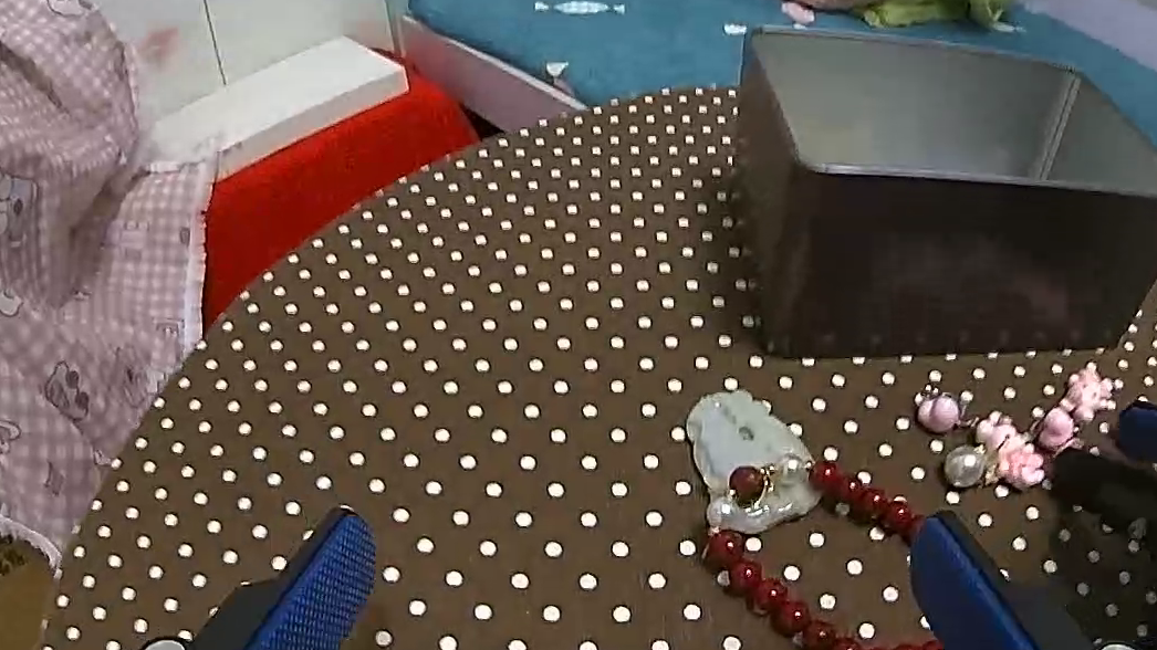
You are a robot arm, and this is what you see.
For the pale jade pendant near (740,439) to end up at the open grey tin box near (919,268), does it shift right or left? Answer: right
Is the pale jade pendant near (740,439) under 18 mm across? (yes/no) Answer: no
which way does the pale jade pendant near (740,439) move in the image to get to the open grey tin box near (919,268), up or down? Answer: up
